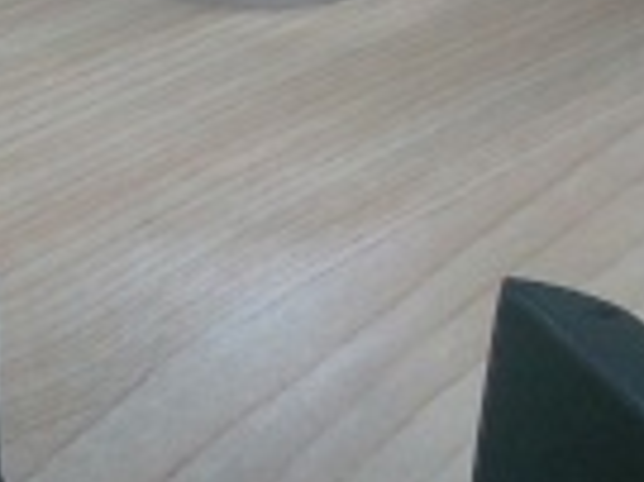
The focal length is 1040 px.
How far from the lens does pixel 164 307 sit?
156 mm

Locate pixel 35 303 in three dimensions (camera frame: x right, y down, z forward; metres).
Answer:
(-0.043, 0.009, 0.152)

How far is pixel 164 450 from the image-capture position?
5.58 inches

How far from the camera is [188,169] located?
0.570ft

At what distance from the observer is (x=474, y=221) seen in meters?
0.179

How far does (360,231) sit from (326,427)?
0.037 m

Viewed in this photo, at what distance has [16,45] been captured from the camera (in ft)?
0.602

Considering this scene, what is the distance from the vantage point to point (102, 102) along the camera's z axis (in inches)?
7.05

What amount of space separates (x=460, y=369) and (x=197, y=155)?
2.20 inches

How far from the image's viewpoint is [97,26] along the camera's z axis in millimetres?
190

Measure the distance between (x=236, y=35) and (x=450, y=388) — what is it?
7.9 centimetres

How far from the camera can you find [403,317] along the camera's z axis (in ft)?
0.539

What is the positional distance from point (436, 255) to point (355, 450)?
3.9cm

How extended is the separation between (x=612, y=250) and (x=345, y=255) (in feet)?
0.148

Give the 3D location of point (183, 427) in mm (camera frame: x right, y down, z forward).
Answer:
(-20, 26, 145)

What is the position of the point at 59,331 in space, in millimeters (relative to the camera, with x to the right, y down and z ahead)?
(-39, 13, 150)

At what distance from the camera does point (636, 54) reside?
0.213 metres

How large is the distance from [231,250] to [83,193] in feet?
0.085
